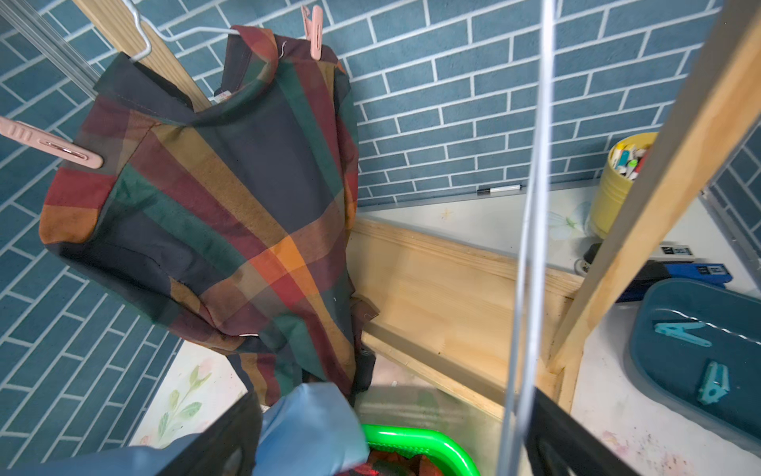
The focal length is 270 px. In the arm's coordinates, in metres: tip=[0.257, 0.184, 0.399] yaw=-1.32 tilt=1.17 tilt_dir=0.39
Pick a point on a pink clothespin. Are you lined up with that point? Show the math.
Pink clothespin: pixel (313, 25)
Going straight down, the gripper lands at: (464, 456)
Offset right in the image ≈ -0.091 m
Offset up in the image ≈ 0.415 m
Image right, in the arm's axes = (cos(yaw), sin(yaw)) = (cos(-1.32), sin(-1.32)) = (0.248, -0.969)
Image up, in the arm's axes = (-sin(yaw), cos(yaw)) = (0.969, 0.248)
Move = offset right × image right + offset up × image up = -0.091 × (0.248, -0.969) + 0.415 × (0.969, 0.248) = (0.380, 0.191) m
Target = tip + move = (0.257, 0.184) + (0.380, 0.191) = (0.637, 0.375) m
Distance to move = √(0.380² + 0.191²) = 0.425 m
Lined up (within 0.02 m)? 0.425 ≥ 0.02, so no
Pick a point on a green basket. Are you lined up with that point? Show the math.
Green basket: pixel (410, 442)
Going straight down, the gripper lands at: (464, 456)
Offset right in the image ≈ -0.063 m
Offset up in the image ≈ 0.015 m
Image right, in the arm's axes = (cos(yaw), sin(yaw)) = (cos(-1.32), sin(-1.32)) = (0.248, -0.969)
Image up, in the arm's axes = (-sin(yaw), cos(yaw)) = (0.969, 0.248)
Move = offset right × image right + offset up × image up = -0.063 × (0.248, -0.969) + 0.015 × (0.969, 0.248) = (-0.001, 0.065) m
Target = tip + move = (0.257, 0.184) + (-0.001, 0.065) = (0.256, 0.249) m
Distance to move = √((-0.001)² + 0.065²) = 0.065 m
Lined up (within 0.02 m)? 0.065 ≥ 0.02, so no
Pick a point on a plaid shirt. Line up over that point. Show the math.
Plaid shirt: pixel (210, 220)
Going straight down, the gripper lands at: (464, 456)
Offset right in the image ≈ -0.249 m
Offset up in the image ≈ 0.211 m
Image right, in the arm's axes = (cos(yaw), sin(yaw)) = (cos(-1.32), sin(-1.32)) = (0.248, -0.969)
Image up, in the arm's axes = (-sin(yaw), cos(yaw)) = (0.969, 0.248)
Move = offset right × image right + offset up × image up = -0.249 × (0.248, -0.969) + 0.211 × (0.969, 0.248) = (0.143, 0.294) m
Target = tip + move = (0.257, 0.184) + (0.143, 0.294) = (0.400, 0.478) m
Distance to move = √(0.143² + 0.294²) = 0.327 m
Lined up before moving (within 0.02 m)? 0.327 ≥ 0.02, so no
